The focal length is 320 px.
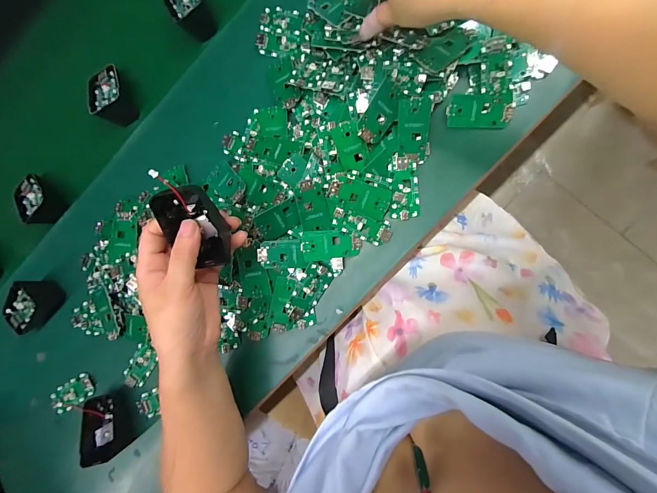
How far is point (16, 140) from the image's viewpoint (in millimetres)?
878

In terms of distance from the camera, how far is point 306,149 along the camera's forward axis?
13.97 inches

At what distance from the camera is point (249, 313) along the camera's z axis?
0.357m

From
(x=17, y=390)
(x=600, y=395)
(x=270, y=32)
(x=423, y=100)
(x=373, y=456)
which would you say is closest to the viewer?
(x=600, y=395)

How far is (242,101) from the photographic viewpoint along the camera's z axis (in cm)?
38.1

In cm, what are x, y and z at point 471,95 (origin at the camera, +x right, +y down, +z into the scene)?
(14.7, -15.6, 32.9)

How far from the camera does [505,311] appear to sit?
0.347 metres

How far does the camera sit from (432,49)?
12.77 inches

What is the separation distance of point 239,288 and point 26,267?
315 mm

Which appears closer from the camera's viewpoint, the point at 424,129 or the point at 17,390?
the point at 424,129

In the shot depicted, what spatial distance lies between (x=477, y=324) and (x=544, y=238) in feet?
2.864

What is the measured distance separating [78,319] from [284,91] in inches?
14.80

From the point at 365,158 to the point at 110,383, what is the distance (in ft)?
1.341

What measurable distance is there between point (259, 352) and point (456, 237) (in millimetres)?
284

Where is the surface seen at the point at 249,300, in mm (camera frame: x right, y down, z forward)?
(-87, 59, 352)

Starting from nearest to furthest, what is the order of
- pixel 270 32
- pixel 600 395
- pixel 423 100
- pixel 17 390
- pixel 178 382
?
pixel 600 395 → pixel 178 382 → pixel 423 100 → pixel 270 32 → pixel 17 390

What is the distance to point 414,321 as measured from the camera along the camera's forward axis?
353 millimetres

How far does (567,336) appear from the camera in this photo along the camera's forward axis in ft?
1.100

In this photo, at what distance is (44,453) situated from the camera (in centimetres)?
40.9

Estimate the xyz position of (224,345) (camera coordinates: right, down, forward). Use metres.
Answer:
(-0.119, 0.113, 0.366)

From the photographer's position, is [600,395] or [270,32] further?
[270,32]

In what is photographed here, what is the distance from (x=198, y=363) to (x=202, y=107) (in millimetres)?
299

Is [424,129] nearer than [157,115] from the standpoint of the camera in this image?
Yes
